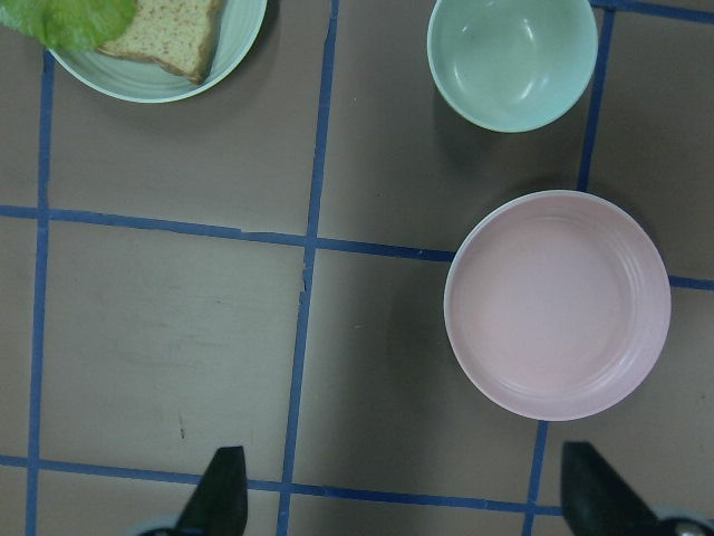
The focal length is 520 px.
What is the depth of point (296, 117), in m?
0.462
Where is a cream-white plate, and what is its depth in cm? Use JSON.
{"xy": [119, 78], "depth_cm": 44.7}
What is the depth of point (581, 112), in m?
0.465
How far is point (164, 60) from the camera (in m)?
0.432
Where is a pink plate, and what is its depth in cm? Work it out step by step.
Pixel: (556, 298)
Edges: (507, 203), (608, 407)
Apparent size = √((608 − 507)² + (407 − 203)²) = 228 px
True size ≈ 21.3 cm
Distance from the camera = focal length × true size / apparent size = 520 × 21.3 / 228 = 48.6 cm
